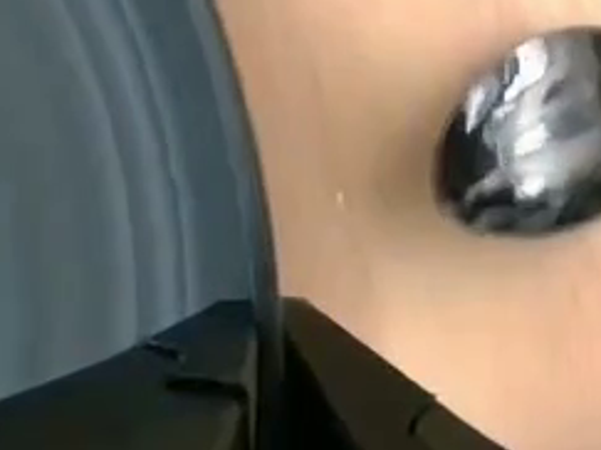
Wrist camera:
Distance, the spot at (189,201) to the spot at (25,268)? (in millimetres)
I get 37 millimetres.

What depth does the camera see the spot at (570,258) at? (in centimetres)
The depth is 18.8 centimetres.

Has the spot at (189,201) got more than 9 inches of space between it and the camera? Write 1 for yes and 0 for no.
0

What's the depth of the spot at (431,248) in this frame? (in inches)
Looks like 7.6 inches.

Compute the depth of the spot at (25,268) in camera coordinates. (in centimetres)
Roughly 13.8 centimetres from the viewpoint.

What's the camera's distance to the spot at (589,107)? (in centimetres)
Roughly 17.0 centimetres.

